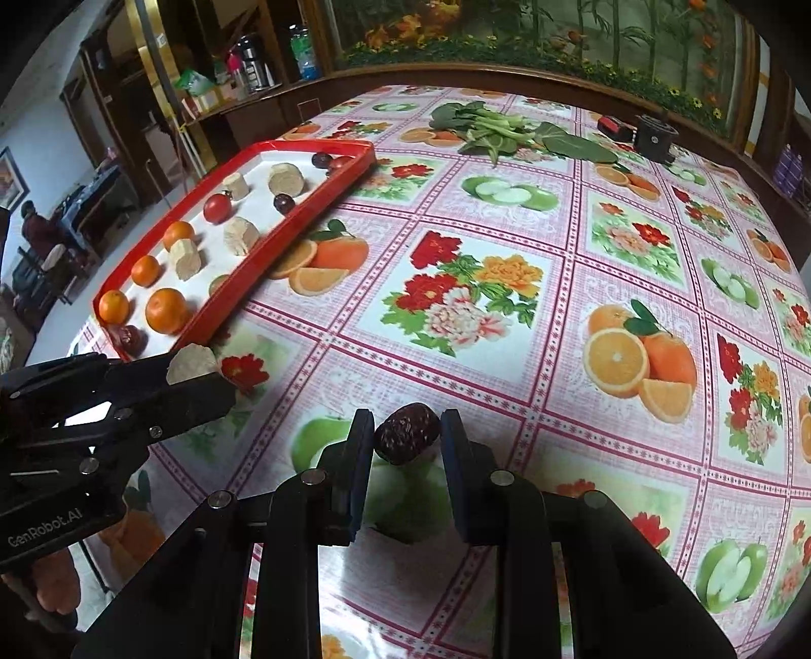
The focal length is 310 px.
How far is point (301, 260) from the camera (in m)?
0.224
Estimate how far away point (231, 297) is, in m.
0.190
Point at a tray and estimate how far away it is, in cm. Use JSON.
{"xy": [284, 228], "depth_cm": 20.9}
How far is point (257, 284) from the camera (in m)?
0.217
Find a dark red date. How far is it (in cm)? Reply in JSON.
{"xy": [407, 439], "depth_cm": 11.5}
